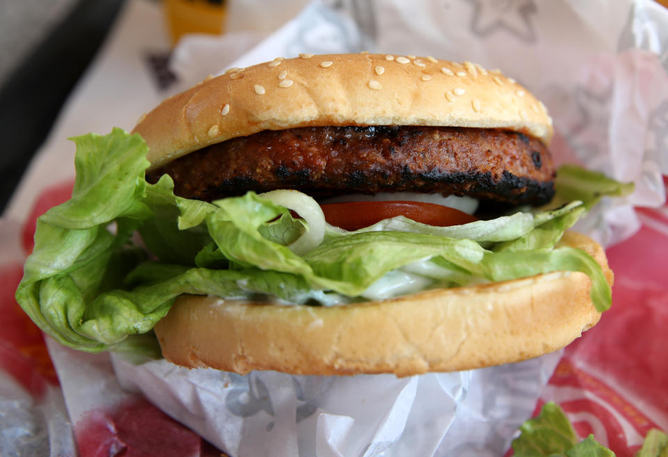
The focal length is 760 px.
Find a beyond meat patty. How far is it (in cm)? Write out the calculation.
Position in the image: (370, 165)
Opposite edges: (147, 176), (551, 162)
Size in the image = sqrt((551 - 147)**2 + (176 - 162)**2) = 404 px
True size ~ 10.8 cm
Distance from the camera = focal length * true size / size in the image = 760 * 10.8 / 404 = 20.3 cm
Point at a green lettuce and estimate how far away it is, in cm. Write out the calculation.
Position in the image: (241, 250)
Opposite edges: (28, 258), (584, 254)
Size in the image = sqrt((584 - 28)**2 + (258 - 254)**2) = 556 px
True size ~ 14.4 cm
Distance from the camera = focal length * true size / size in the image = 760 * 14.4 / 556 = 19.7 cm
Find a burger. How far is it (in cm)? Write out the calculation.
Position in the image: (325, 224)
Opposite edges: (37, 241), (626, 190)
Size in the image = sqrt((626 - 37)**2 + (241 - 190)**2) = 591 px
True size ~ 15.5 cm
Distance from the camera = focal length * true size / size in the image = 760 * 15.5 / 591 = 19.9 cm
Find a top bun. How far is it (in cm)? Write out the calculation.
Position in the image: (339, 99)
Opposite edges: (133, 130), (527, 92)
Size in the image = sqrt((527 - 133)**2 + (130 - 92)**2) = 396 px
True size ~ 10.4 cm
Distance from the camera = focal length * true size / size in the image = 760 * 10.4 / 396 = 20.0 cm
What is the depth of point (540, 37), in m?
0.293
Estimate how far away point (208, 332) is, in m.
0.192
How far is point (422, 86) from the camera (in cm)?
19.8
